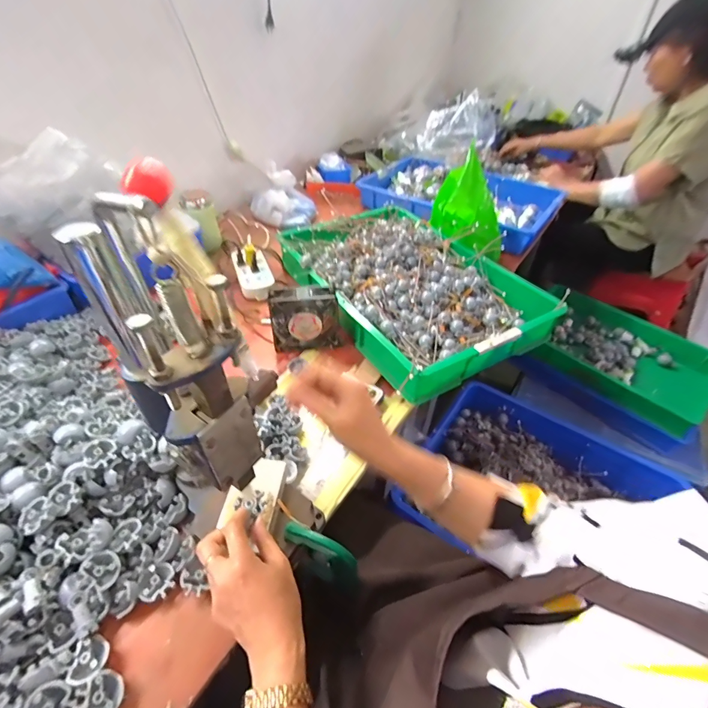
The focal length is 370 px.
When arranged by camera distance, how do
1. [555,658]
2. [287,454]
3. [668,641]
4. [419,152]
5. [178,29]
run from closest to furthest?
1. [668,641]
2. [555,658]
3. [287,454]
4. [178,29]
5. [419,152]

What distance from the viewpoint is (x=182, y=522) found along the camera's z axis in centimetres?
46.9

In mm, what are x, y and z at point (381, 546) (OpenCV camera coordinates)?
(39, 266, 517)

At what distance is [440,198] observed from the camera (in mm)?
1008

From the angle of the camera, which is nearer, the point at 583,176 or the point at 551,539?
the point at 551,539

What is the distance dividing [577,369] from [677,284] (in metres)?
1.318

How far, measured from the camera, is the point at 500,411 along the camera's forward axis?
1.203 meters

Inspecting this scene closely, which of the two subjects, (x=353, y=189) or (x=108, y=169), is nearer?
(x=108, y=169)

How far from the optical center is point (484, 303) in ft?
2.548

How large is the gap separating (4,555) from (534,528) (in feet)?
1.837

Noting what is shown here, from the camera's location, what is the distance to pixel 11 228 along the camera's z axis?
2.487 feet

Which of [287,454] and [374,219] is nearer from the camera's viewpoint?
[287,454]

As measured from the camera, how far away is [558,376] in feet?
4.173

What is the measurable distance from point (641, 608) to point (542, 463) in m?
0.915

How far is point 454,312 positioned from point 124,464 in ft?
1.932

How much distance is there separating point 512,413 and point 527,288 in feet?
1.733

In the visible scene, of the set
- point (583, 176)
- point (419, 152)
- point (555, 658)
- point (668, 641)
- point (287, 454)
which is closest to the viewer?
point (668, 641)

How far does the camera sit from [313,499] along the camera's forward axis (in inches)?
20.00

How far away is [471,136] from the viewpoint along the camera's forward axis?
1606 millimetres

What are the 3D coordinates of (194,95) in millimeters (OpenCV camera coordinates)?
(-464, -754, 1090)

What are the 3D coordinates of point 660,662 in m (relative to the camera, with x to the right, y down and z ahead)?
(0.157, 0.158, 0.192)

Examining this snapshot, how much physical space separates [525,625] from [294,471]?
33.5 cm

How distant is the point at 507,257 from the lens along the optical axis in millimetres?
1113
